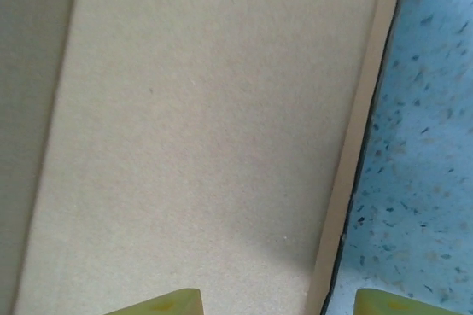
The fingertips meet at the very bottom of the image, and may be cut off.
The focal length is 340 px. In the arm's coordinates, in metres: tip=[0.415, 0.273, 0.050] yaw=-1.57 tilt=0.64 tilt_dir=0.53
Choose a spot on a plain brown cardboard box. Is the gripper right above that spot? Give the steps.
Plain brown cardboard box: pixel (204, 117)
Where the gripper would land: (310, 279)
Gap right in the image ≈ -0.046 m
Gap up in the image ≈ 0.067 m
Image right, in the arm's axes = (cos(yaw), sin(yaw)) = (cos(-1.57), sin(-1.57)) = (0.001, -1.000)
Image up, in the arm's axes = (-sin(yaw), cos(yaw)) = (1.000, 0.001)
Move = gap right * image right + gap up * image up = -0.046 * (0.001, -1.000) + 0.067 * (1.000, 0.001) = (0.067, 0.046) m
Goal = tip + move = (0.415, 0.273) + (0.067, 0.046) = (0.482, 0.319) m
Distance to move = sqrt(0.067^2 + 0.046^2) = 0.081 m
Lined up (within 0.02 m)? 0.081 >= 0.02, so no
